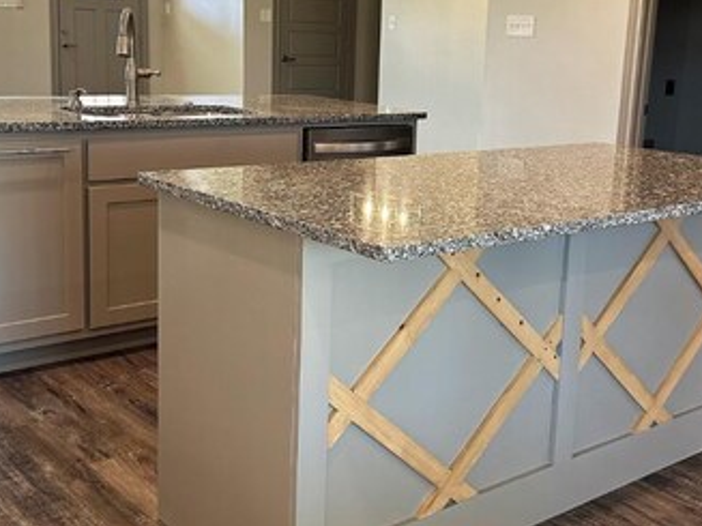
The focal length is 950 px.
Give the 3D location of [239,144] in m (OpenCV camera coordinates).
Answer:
(-0.44, -0.47, 3.78)

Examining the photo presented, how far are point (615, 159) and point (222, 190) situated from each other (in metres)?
1.41

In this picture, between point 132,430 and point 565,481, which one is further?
point 132,430

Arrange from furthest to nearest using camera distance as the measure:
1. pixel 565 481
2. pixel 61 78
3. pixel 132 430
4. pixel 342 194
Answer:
1. pixel 61 78
2. pixel 132 430
3. pixel 565 481
4. pixel 342 194

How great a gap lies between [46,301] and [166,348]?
1.30 m

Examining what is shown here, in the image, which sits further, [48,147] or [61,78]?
[61,78]

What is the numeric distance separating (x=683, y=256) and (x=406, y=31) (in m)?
5.84

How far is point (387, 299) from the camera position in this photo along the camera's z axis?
2.04 meters

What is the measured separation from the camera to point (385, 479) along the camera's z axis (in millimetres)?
2165

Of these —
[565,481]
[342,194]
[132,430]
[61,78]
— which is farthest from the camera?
[61,78]

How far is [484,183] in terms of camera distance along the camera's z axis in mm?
2388

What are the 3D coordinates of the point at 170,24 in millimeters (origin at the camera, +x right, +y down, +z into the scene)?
(-1954, -2597, 10291)

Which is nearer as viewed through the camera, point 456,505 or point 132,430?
point 456,505

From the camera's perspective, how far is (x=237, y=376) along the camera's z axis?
6.98 feet

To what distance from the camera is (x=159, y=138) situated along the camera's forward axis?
356 cm

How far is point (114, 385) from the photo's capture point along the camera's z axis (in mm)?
3477

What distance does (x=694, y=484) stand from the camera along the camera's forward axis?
2811mm

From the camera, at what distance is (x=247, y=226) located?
202cm

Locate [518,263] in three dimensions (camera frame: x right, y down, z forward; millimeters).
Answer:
(409, -1, 2286)

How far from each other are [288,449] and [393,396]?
0.93 ft

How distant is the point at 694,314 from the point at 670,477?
0.50m

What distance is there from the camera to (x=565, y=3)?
5184mm

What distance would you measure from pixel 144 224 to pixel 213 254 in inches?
61.0
